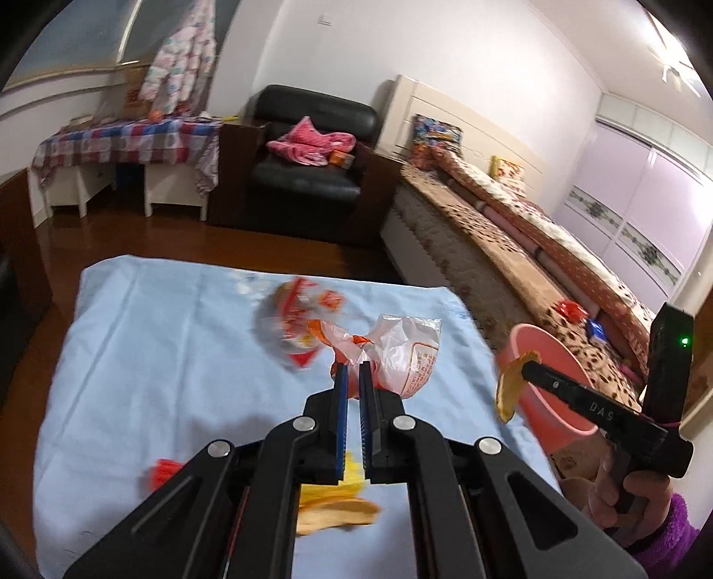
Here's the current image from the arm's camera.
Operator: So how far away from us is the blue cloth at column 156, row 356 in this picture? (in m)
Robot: 0.205 m
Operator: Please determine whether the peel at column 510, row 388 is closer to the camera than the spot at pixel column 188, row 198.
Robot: yes
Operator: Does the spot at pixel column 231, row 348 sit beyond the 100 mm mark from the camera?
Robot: yes
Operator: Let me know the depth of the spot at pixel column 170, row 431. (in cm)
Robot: 16.4 cm
